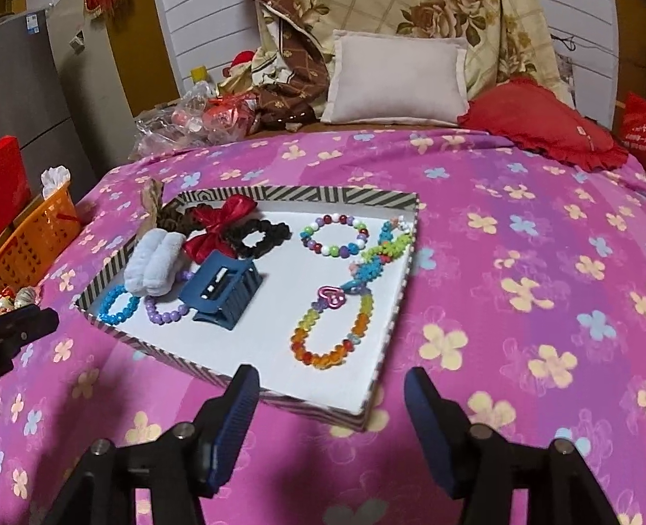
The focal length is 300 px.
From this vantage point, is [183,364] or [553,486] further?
[183,364]

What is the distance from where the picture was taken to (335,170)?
426 millimetres

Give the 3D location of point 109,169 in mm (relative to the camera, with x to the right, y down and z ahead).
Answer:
(-1297, -604, 1432)

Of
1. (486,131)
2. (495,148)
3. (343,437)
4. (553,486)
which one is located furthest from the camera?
(486,131)

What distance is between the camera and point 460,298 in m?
0.232

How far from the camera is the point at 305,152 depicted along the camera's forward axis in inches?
20.65

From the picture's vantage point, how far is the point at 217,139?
793mm

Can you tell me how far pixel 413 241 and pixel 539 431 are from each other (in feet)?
0.625

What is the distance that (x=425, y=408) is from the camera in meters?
0.086

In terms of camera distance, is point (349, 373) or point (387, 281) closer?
point (349, 373)

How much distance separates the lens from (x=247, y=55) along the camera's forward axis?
0.901 metres

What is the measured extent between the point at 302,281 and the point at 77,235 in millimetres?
591

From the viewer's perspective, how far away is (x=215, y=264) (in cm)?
26.8

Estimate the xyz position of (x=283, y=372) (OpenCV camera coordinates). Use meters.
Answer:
(-0.029, 0.079, 0.207)

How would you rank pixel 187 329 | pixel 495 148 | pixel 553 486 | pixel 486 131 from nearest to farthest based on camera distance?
pixel 553 486
pixel 187 329
pixel 495 148
pixel 486 131

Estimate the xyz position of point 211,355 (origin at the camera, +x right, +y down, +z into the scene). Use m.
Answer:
(-0.093, 0.075, 0.227)

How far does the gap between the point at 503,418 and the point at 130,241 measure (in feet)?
1.423

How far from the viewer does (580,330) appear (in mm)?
180

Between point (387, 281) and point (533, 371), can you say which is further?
point (387, 281)

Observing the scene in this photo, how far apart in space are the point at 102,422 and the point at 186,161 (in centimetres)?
64.5

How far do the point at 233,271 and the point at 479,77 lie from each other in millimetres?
931

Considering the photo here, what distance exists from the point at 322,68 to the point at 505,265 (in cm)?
86.1

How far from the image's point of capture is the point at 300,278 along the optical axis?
276 mm
